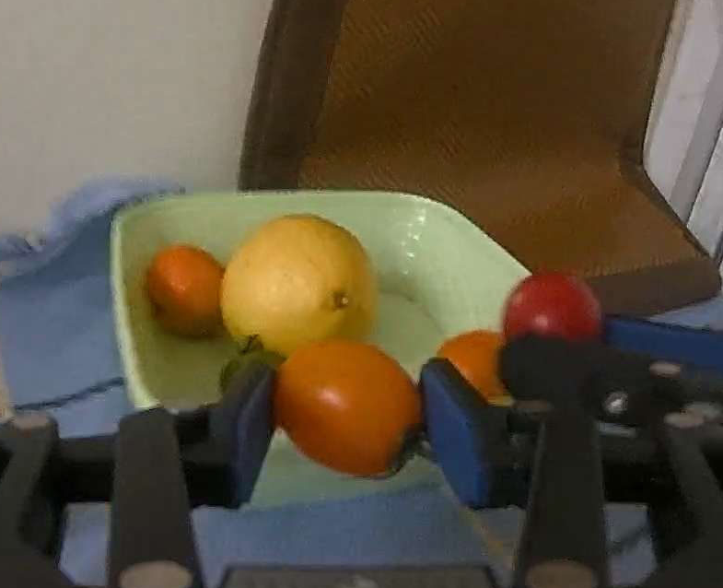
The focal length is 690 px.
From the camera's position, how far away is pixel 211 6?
328 millimetres

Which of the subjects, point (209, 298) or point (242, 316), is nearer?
point (242, 316)

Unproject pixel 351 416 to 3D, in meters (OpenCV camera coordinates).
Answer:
(-0.002, 0.024, 0.133)

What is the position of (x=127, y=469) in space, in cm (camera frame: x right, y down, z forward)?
(-3.0, 2.3, 8.4)

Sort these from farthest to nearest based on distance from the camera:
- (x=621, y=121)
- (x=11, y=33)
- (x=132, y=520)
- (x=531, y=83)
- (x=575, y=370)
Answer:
(x=621, y=121) → (x=531, y=83) → (x=11, y=33) → (x=575, y=370) → (x=132, y=520)

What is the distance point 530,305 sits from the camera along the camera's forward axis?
0.17 metres

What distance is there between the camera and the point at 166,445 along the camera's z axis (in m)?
0.09

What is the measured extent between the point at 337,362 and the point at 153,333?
0.536ft

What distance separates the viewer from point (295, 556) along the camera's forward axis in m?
0.22

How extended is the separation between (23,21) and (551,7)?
324 millimetres

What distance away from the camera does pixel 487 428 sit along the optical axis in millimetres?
110

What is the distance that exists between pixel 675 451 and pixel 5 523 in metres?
0.09

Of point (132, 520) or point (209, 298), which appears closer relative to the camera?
point (132, 520)

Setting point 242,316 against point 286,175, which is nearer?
point 242,316

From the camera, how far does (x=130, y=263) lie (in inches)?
11.08

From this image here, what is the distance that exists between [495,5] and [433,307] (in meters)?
0.19

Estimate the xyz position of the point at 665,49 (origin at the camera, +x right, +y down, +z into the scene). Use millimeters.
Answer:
(265, -205, 525)

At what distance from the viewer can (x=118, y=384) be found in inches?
10.67

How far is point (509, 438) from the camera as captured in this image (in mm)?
107

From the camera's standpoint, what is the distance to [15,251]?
32.8 centimetres

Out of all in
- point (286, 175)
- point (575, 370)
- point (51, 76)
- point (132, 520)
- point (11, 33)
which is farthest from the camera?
point (286, 175)

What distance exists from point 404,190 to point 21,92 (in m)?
0.24

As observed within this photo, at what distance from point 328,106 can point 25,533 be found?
33.2 centimetres
